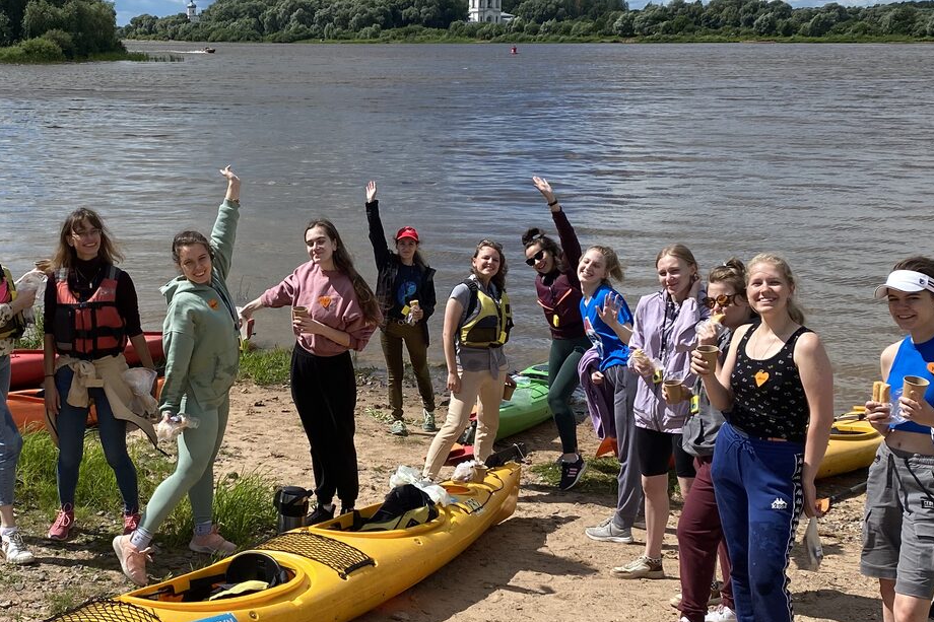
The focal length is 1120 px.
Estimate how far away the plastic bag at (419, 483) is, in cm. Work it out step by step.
Endpoints: (389, 476), (451, 498)
Physical size ~ 40.4 cm
Apparent size = sqrt((451 - 389)**2 + (498 - 476)**2) = 66 px
Depth = focal length * physical size / apparent size = 1120 * 40.4 / 66 = 685.6 cm
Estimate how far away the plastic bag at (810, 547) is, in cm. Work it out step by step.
Endpoints: (816, 517), (803, 570)
Physical size ~ 23.6 cm
Apparent size = sqrt((816 - 803)**2 + (570 - 517)**2) = 55 px
Depth = focal length * physical size / apparent size = 1120 * 23.6 / 55 = 480.6 cm
